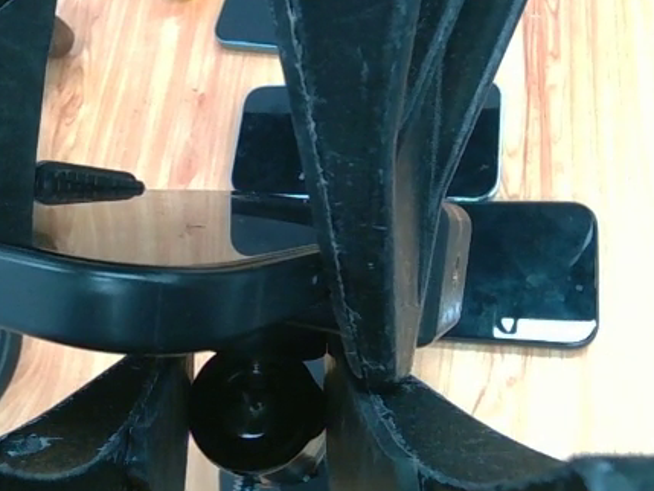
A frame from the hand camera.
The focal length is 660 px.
* **the spot at pixel (488,349)-the spot at pixel (404,153) closer to camera:** The spot at pixel (404,153)
* **the spot at pixel (157,104)-the spot at pixel (360,209) closer to camera:** The spot at pixel (360,209)
* **the spot at pixel (362,442)-the spot at pixel (34,360) closer to camera:** The spot at pixel (362,442)
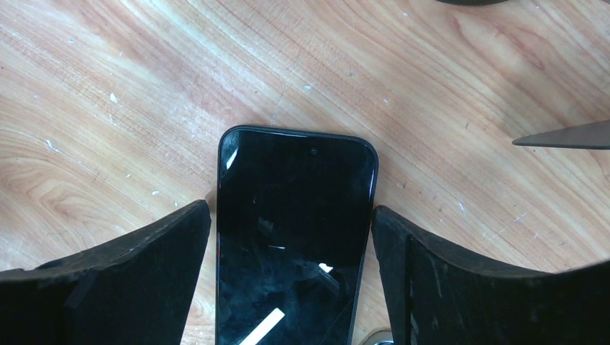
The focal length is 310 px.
* **the spot at pixel (139,222)-the spot at pixel (588,281) closer to camera:** The spot at pixel (588,281)
* **the spot at pixel (67,205)-the spot at pixel (153,256) closer to camera:** The spot at pixel (153,256)
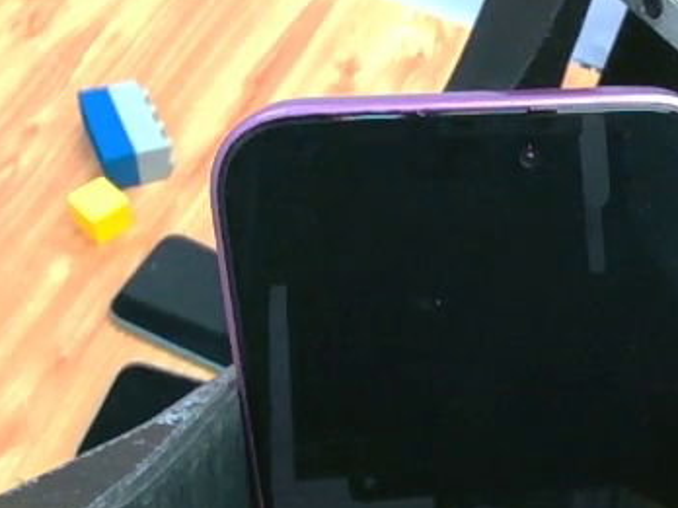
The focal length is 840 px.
* **the spot at pixel (640,353)-the spot at pixel (164,137) closer to camera:** The spot at pixel (640,353)
